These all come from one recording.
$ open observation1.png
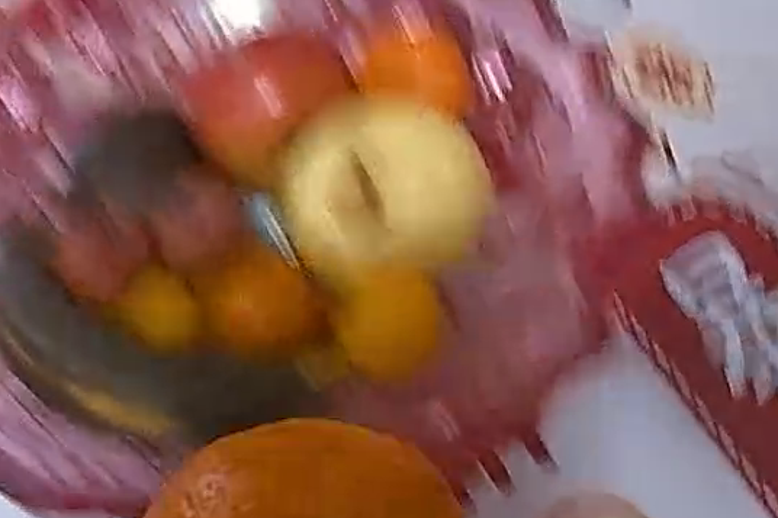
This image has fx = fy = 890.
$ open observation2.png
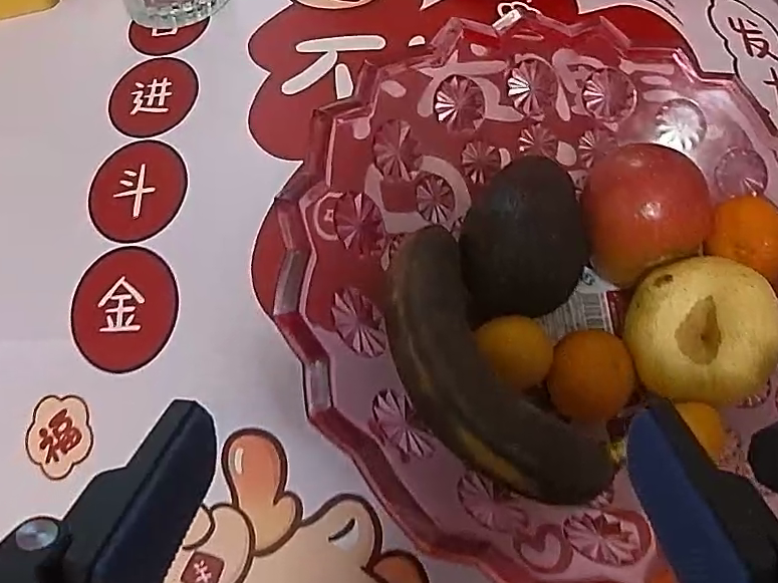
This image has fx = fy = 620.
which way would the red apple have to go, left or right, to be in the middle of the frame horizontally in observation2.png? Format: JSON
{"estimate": "left"}
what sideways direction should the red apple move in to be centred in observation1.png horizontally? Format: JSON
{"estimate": "right"}
